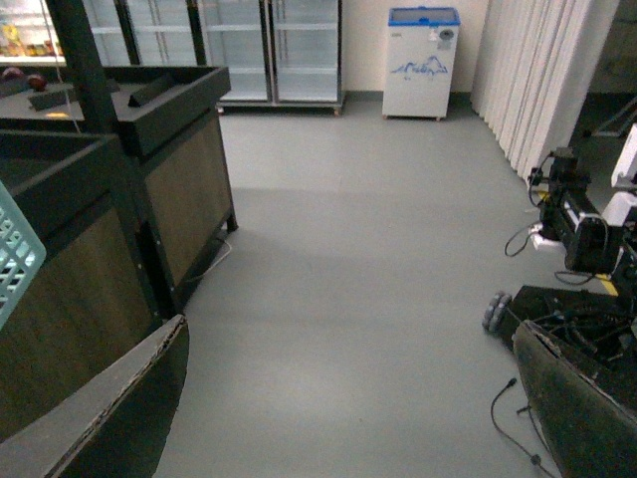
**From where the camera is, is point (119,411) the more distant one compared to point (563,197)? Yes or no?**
No

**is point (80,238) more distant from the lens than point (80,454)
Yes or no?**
Yes

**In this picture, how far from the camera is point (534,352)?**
Approximately 9.2 centimeters

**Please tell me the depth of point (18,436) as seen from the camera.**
Approximately 6.3 centimeters

